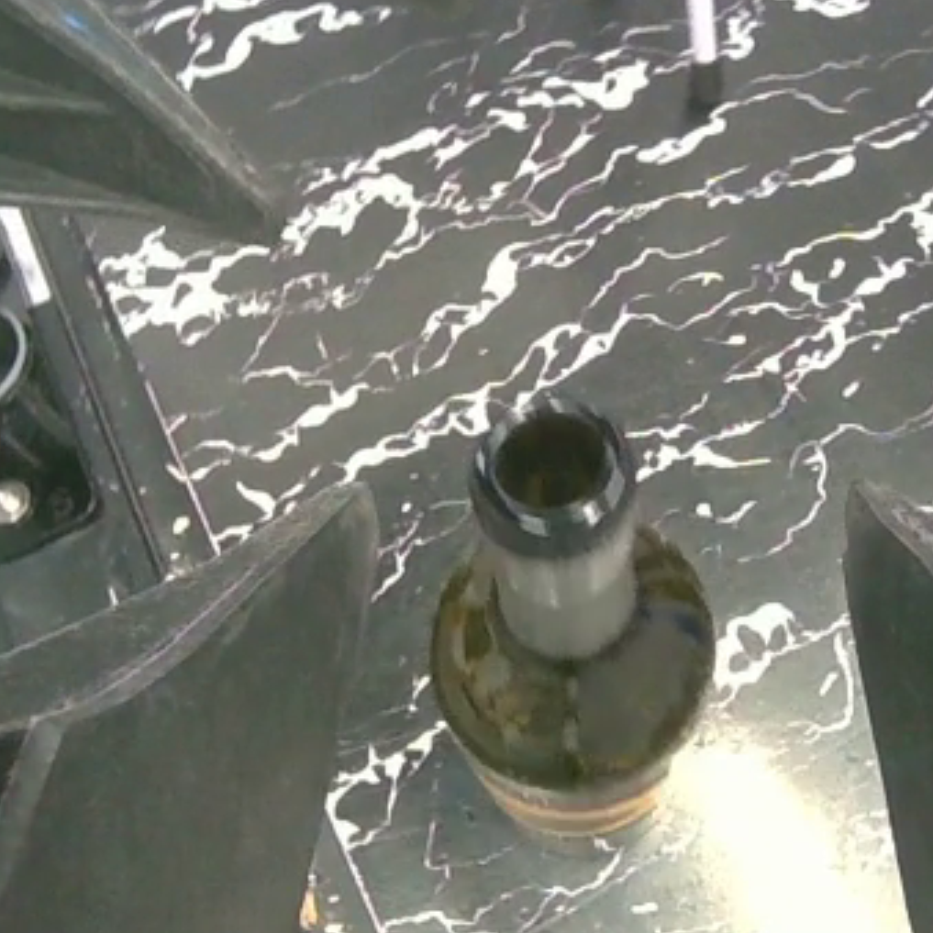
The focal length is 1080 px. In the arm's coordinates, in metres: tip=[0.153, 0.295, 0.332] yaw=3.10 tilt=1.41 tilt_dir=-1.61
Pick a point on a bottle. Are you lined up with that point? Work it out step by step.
Bottle: pixel (562, 648)
Going straight down, the gripper lands at: (610, 729)
Offset right in the picture ≈ -0.010 m
Offset up in the picture ≈ 0.011 m
Picture right, in the arm's axes = (cos(yaw), sin(yaw)) = (cos(3.10), sin(3.10)) = (-0.999, 0.042)
Picture up, in the arm's axes = (-sin(yaw), cos(yaw)) = (-0.042, -0.999)
Move = offset right × picture right + offset up × picture up = -0.010 × (-0.999, 0.042) + 0.011 × (-0.042, -0.999) = (0.010, -0.011) m
New position = tip + move = (0.153, 0.295) + (0.010, -0.011) = (0.163, 0.284) m
Length of the move = √(0.010² + (-0.011)²) = 0.015 m
Lined up (within 0.02 m)? 0.015 < 0.02, so yes
